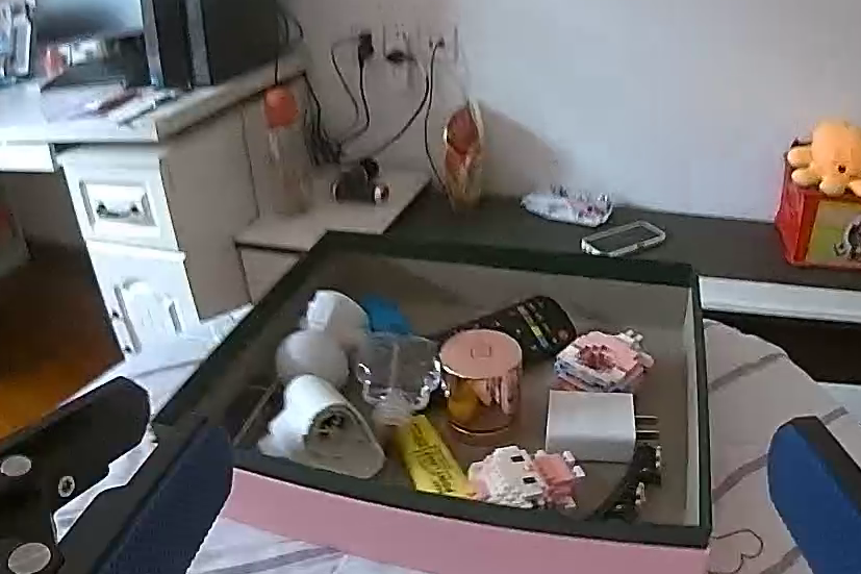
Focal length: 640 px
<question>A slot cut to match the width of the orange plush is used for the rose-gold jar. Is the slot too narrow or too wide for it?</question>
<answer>too wide</answer>
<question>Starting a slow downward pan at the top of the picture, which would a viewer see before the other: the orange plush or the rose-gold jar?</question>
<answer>the orange plush</answer>
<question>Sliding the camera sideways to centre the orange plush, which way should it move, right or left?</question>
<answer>right</answer>
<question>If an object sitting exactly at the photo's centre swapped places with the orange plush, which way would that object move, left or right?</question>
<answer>right</answer>
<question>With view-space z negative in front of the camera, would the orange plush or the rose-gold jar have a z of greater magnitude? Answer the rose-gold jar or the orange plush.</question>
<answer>the orange plush</answer>
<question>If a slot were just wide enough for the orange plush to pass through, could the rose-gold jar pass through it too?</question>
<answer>yes</answer>
